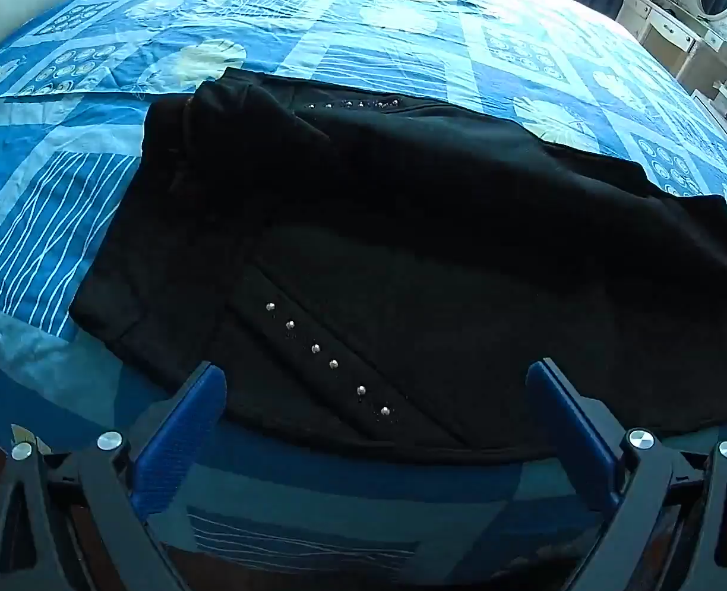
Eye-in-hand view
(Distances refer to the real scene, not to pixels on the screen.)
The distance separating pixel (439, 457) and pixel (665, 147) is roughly 476 millimetres.
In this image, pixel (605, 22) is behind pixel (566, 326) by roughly 527 millimetres.
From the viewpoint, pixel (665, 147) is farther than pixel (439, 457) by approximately 169 millimetres.
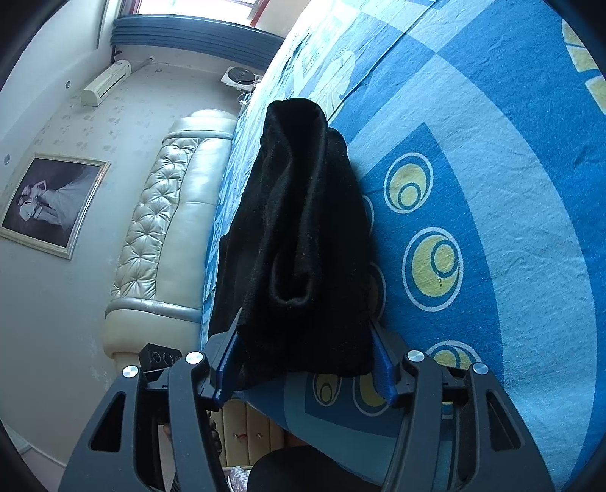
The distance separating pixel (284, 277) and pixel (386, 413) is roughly 87 millimetres.
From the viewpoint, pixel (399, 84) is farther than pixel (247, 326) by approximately 25 millimetres.
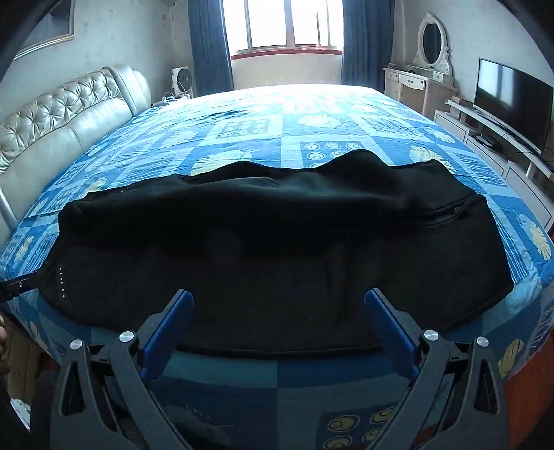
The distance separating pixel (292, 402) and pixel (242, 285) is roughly 110 millimetres.
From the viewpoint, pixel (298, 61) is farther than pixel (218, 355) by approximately 2183 millimetres.
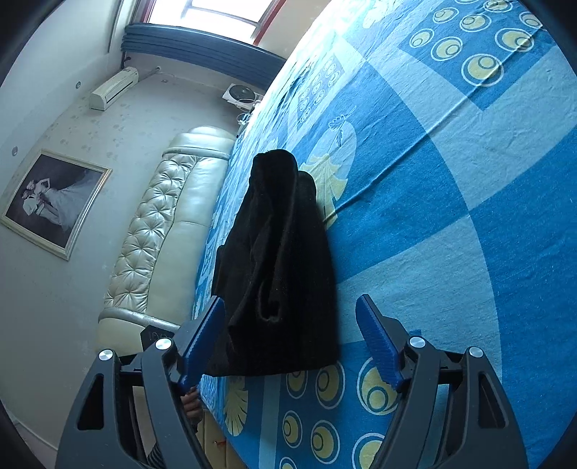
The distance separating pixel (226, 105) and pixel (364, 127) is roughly 2815 millimetres.
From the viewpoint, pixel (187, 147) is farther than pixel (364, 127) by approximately 1295 millimetres.
